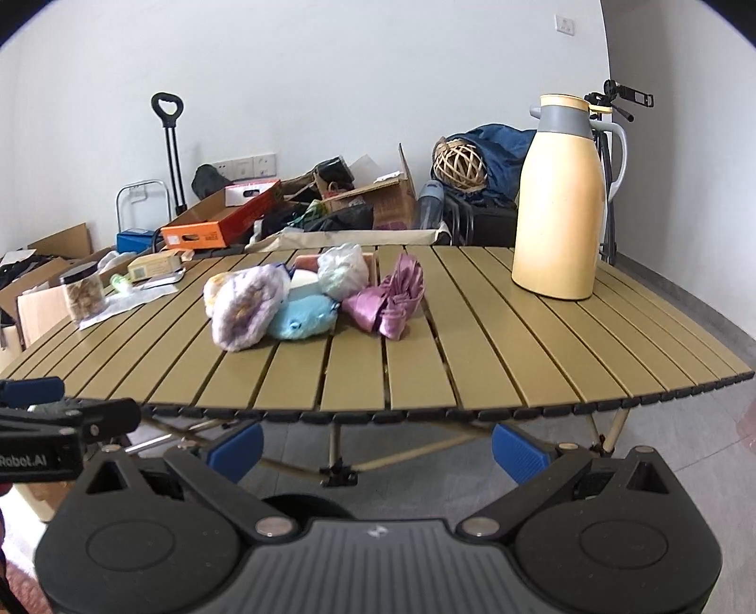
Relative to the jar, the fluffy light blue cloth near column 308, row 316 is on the right in the image.
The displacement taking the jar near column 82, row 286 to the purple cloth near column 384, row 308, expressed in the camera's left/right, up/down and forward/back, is 55 cm to the right, 6 cm down and 9 cm back.
